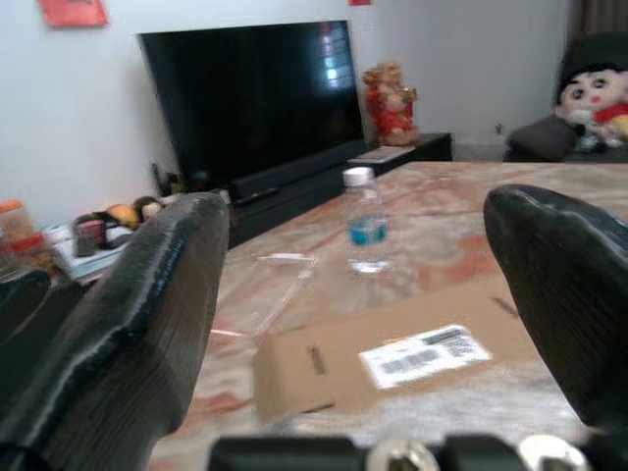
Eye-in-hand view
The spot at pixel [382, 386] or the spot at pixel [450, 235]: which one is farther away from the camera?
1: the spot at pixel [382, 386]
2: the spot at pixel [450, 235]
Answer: 2
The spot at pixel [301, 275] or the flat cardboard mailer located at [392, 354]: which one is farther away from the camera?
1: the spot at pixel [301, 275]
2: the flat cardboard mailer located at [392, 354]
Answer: 1
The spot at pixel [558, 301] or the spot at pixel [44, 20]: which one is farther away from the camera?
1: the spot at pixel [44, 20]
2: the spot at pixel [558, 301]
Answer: 1
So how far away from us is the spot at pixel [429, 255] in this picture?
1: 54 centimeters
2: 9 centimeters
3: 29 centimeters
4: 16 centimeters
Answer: 1
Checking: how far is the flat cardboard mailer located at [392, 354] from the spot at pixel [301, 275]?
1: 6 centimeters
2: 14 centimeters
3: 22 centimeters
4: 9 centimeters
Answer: 3
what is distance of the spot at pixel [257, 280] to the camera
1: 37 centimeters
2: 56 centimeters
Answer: 2
